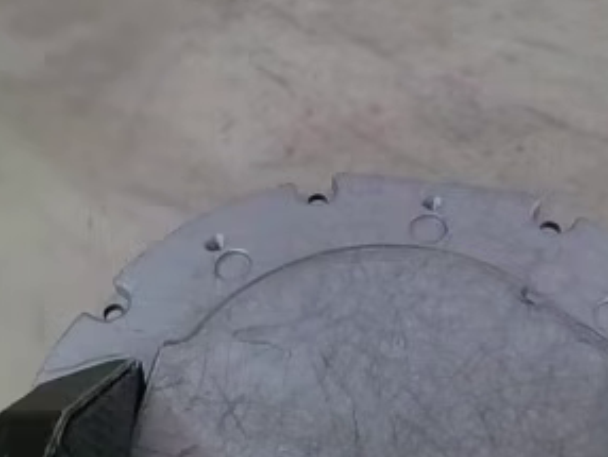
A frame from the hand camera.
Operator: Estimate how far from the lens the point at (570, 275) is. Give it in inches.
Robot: ~4.3 in
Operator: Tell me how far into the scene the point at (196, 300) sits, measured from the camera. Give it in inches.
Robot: ~4.3 in
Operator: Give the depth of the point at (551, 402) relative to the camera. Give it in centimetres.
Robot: ~9.6 cm
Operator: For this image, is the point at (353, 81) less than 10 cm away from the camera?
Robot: Nope
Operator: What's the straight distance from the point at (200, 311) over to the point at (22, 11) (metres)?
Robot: ~0.126 m
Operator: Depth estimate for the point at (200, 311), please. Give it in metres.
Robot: ~0.107 m
